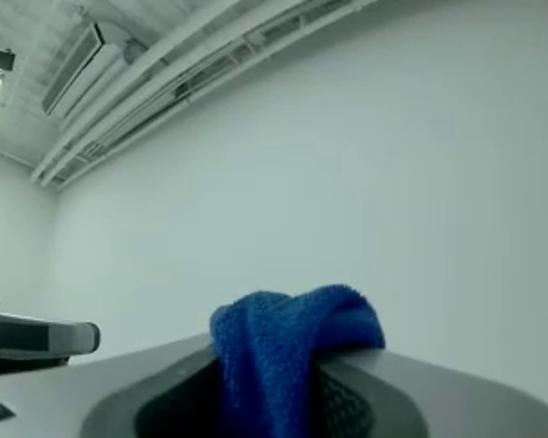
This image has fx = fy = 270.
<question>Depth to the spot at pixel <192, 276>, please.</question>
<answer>That's 53.2 inches.</answer>
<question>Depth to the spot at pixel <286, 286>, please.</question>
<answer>That's 41.7 inches.</answer>
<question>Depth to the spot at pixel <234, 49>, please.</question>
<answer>That's 56.9 inches.</answer>
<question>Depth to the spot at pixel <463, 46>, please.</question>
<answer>That's 34.6 inches.</answer>
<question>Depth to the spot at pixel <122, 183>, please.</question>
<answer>That's 82.4 inches.</answer>
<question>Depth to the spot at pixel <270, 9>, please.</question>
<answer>That's 42.9 inches.</answer>
